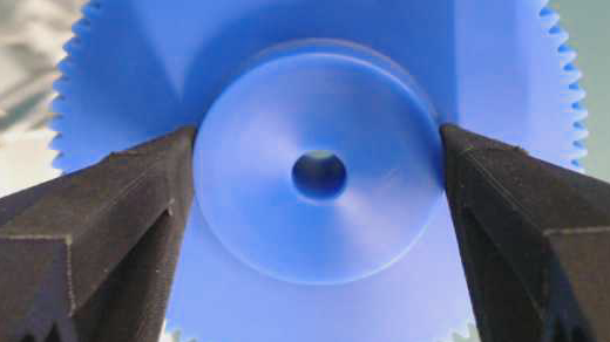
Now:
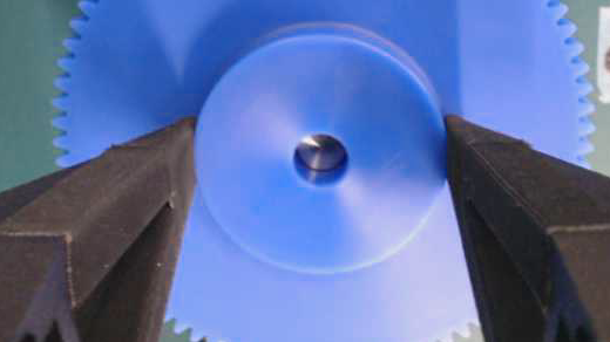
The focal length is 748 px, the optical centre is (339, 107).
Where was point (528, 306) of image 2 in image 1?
on the gripper
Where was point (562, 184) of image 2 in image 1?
on the gripper
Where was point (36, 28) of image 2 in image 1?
out of view
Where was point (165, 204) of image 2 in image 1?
on the gripper
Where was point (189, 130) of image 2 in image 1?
moved
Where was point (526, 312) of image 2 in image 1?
on the gripper
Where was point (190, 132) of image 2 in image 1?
moved
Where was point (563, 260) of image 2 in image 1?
on the gripper
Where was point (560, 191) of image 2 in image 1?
on the gripper
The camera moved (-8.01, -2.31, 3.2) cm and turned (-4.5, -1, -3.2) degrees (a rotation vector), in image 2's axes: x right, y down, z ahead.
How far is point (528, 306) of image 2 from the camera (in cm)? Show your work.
In image 1: it moves with the camera, so can't triangulate
Depth ≈ 11.7 cm
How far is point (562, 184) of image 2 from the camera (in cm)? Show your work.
In image 1: it moves with the camera, so can't triangulate
Depth ≈ 11.3 cm
